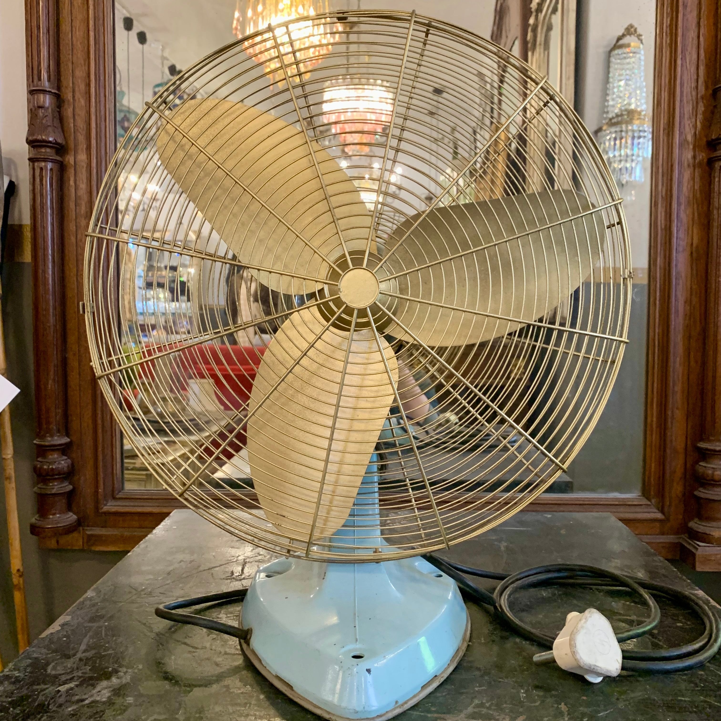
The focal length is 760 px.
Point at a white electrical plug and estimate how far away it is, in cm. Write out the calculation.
Pixel: (586, 647)
Opposite edges: (559, 634), (620, 663)
Span in the image = sqrt((620 - 559)**2 + (663 - 634)**2) = 68 px
Actual span ~ 5.0 cm
Depth = focal length * actual span / span in the image = 760 * 5.0 / 68 = 55.9 cm
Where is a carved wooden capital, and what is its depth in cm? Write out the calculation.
Pixel: (44, 123)
Opposite edges: (41, 86), (47, 158)
Span in the image = sqrt((47 - 41)**2 + (158 - 86)**2) = 72 px
Actual span ~ 8.9 cm
Depth = focal length * actual span / span in the image = 760 * 8.9 / 72 = 93.9 cm
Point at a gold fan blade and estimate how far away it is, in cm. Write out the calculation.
Pixel: (312, 424)
Opposite edges: (295, 538), (334, 329)
Span in the image = sqrt((334 - 295)**2 + (538 - 329)**2) = 213 px
Actual span ~ 16.1 cm
Depth = focal length * actual span / span in the image = 760 * 16.1 / 213 = 57.4 cm
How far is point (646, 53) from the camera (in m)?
0.960
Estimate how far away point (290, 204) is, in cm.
58.5
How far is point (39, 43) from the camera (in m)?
0.926
